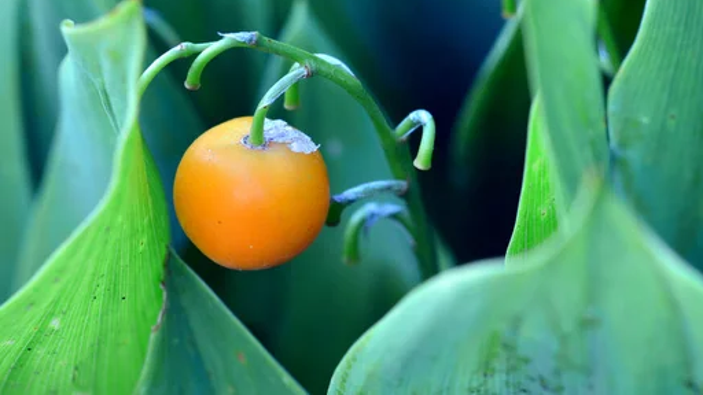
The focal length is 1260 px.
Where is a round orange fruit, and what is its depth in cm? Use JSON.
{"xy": [251, 194], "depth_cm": 7.0}
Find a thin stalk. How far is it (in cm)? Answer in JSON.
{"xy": [268, 103], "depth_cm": 6.9}
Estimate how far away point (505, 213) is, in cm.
10.2
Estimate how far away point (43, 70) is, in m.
0.102
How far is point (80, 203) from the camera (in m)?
0.086
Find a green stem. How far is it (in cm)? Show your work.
Pixel: (371, 109)
Edge pixels: (253, 32), (437, 270)
Apparent span = √((437 − 253)² + (270 − 32)²) = 301 px
Physical span ≈ 1.7 cm
Distance from the camera = focal length × physical span / apparent span = 1260 × 1.7 / 301 = 7.1 cm
